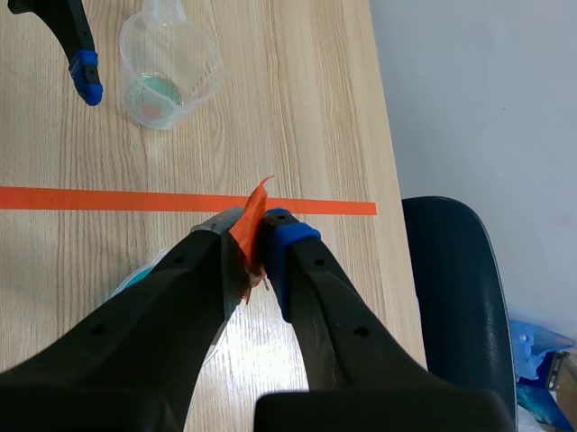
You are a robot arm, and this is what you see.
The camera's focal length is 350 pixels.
Please report the distance between the lens and the spot at 409,23. (Unit: cm) A rough figure will do. Return JSON. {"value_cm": 86}
How far away from the viewer does the spot at 438,247 sit (cm)? A rough figure will do. Return JSON. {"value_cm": 59}
Work out how far the spot at 438,247 is from the spot at 497,241. (Unit: cm) A rough figure will do. Return JSON. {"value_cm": 95}
what depth is the spot at 40,99 at
(Unit: cm) A rough figure will do. Return JSON. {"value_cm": 33}
What distance separates the spot at 50,125 from the camera (cm)? A rough figure will do. Return JSON. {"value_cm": 33}
I'd like the distance from the camera to the spot at 76,301. (Unit: cm) A rough figure will do. Return JSON. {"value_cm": 32}
Can you tell how far the spot at 423,263 is from the camera (cm)? A rough figure will do. Return JSON. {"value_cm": 60}
what is distance of the spot at 497,241 to the camera
(Unit: cm) A rough figure will do. Return JSON. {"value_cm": 136}
